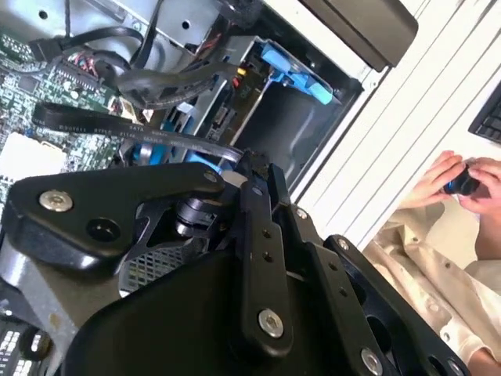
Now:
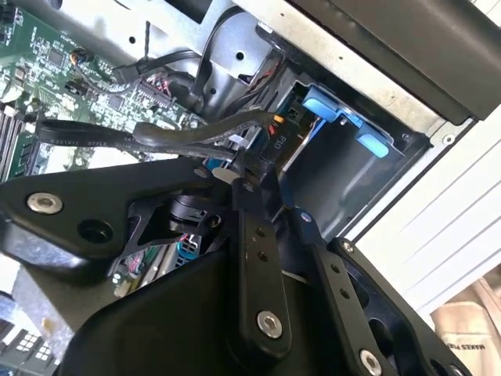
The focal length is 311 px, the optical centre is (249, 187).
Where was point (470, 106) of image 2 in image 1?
[386, 55]
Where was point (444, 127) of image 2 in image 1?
[370, 73]
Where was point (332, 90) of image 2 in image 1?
[283, 47]
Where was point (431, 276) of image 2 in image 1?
[346, 235]
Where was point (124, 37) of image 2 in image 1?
[34, 10]
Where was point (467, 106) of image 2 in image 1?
[385, 55]
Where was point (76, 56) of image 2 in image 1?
out of view
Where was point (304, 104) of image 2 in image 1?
[263, 57]
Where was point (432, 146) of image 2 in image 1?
[363, 89]
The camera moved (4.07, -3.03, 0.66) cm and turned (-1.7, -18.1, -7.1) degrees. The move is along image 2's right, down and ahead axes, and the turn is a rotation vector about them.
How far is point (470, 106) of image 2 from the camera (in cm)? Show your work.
In image 1: (386, 55)
Lens distortion: small
Without the rotation = (386, 55) rotated by (1.7, 18.1, 7.1) degrees = (553, 40)
Shift in x = 553 - 470 = 83 px
Pixels from centre = 553 - 249 = 304 px
Depth = (focal length · move right - pixels from centre · move ahead) / shift = (311 · 4.07 - 304 · 0.66) / 83 = (1265.77 - 200.64) / 83 = 1065.13 / 83 = 12.8 cm
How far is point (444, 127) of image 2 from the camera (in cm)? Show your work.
In image 1: (370, 73)
Lens distortion: small
Without the rotation = (370, 73) rotated by (1.7, 18.1, 7.1) degrees = (525, 63)
Shift in x = 525 - 444 = 81 px
Pixels from centre = 525 - 249 = 276 px
Depth = (focal length · move right - pixels from centre · move ahead) / shift = (311 · 4.07 - 276 · 0.66) / 81 = (1265.77 - 182.16) / 81 = 1083.61 / 81 = 13.4 cm
